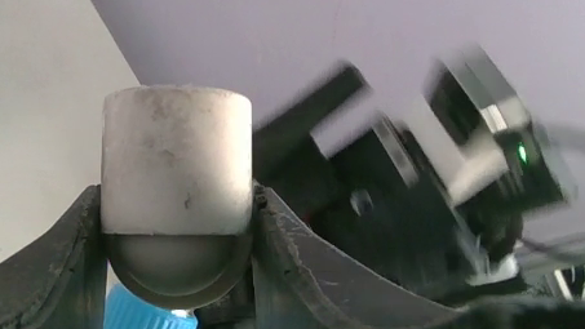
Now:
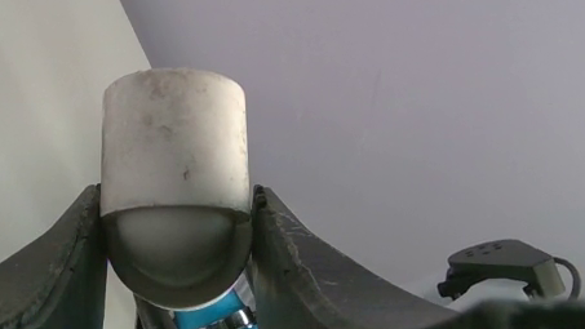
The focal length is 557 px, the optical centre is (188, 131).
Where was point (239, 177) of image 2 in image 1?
moved
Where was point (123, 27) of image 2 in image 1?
out of view
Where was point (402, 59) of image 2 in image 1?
out of view
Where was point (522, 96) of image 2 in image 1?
[480, 20]
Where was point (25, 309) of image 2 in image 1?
on the gripper
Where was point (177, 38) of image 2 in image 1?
out of view
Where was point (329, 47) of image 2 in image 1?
out of view
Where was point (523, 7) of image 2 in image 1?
out of view
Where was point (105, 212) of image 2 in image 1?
on the gripper
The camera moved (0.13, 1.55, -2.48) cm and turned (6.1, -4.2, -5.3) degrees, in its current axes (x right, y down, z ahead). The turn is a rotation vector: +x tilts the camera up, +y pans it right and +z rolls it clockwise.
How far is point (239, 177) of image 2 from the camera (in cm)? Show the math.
Same point in image 1: it moved, so can't triangulate
Estimated depth ≈ 12.3 cm
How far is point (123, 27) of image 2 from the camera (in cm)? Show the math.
Same point in image 1: out of view, so can't triangulate
Estimated depth ≈ 85.5 cm
